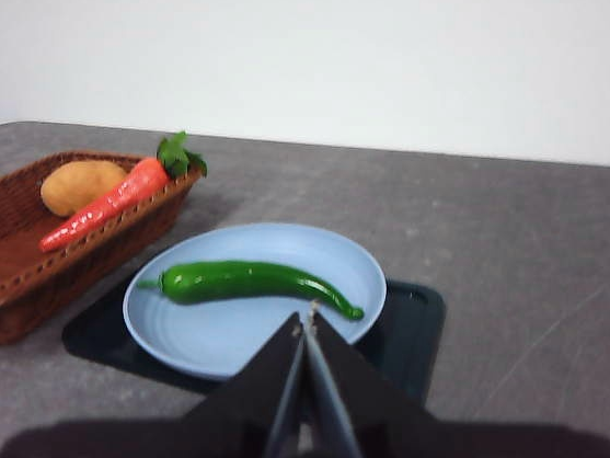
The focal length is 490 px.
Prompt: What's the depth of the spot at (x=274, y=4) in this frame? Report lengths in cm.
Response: I'd estimate 74.3 centimeters.

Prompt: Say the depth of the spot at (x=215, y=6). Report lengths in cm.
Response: That's 77.3 centimeters.

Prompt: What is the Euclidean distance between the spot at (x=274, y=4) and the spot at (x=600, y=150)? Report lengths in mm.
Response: It's about 510 millimeters.

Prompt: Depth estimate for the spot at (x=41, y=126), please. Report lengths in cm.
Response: Roughly 96.2 centimeters from the viewpoint.

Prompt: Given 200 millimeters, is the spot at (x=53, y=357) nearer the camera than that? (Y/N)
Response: N

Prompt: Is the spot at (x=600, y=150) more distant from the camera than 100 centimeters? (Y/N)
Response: N

